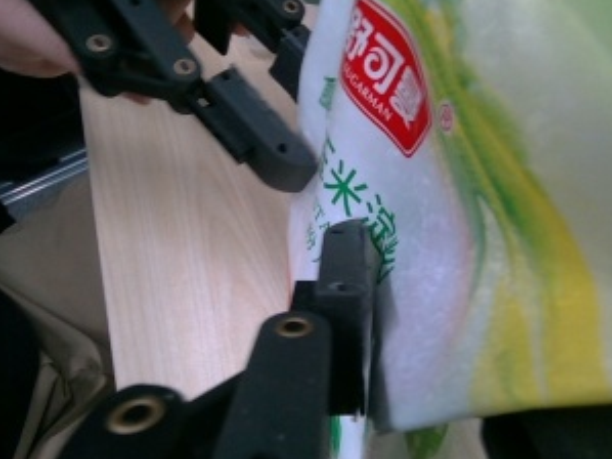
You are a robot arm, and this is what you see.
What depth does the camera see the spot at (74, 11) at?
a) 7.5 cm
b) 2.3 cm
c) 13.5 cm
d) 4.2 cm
c
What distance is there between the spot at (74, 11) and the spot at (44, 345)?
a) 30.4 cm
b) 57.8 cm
a
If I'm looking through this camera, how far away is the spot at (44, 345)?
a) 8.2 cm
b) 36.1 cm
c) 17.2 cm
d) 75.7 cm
b
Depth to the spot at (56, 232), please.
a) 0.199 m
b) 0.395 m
b
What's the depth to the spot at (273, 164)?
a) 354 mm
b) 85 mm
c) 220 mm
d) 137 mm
d
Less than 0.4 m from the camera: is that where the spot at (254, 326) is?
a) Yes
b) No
a
